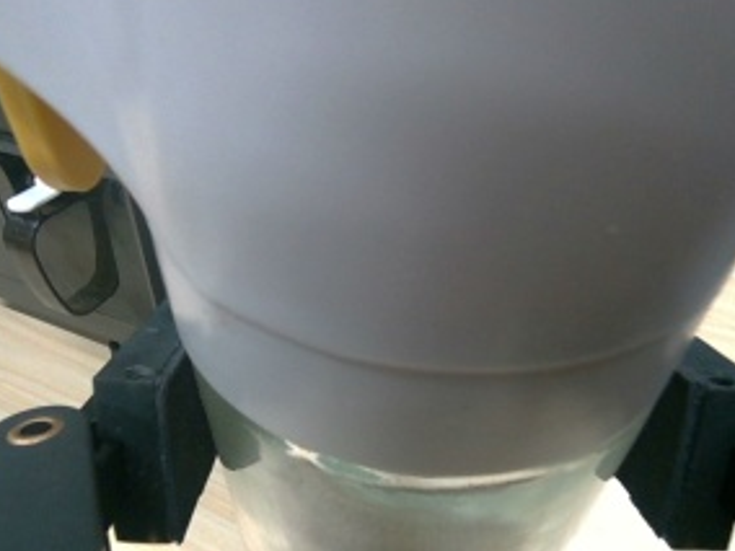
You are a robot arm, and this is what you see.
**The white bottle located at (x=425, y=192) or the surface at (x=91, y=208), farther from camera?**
The surface at (x=91, y=208).

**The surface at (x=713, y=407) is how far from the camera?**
72 millimetres.

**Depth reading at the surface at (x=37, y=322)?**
308 millimetres.

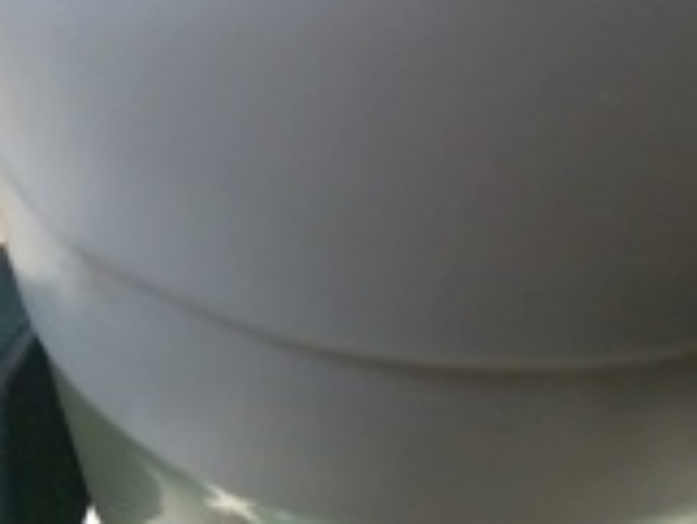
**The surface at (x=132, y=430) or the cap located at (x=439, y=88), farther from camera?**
The surface at (x=132, y=430).

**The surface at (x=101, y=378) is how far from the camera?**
65 millimetres.

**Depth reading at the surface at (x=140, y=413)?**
64 millimetres.

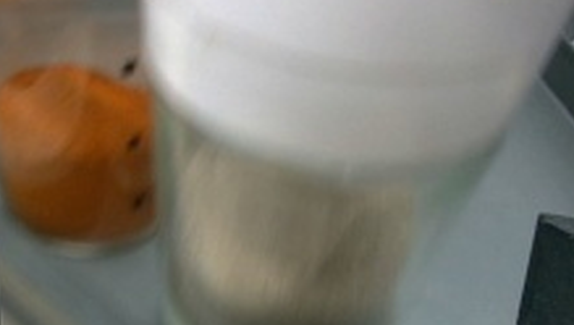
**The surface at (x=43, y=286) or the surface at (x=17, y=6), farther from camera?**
The surface at (x=43, y=286).

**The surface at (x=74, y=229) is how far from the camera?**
208 millimetres.

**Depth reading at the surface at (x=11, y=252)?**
189 millimetres.

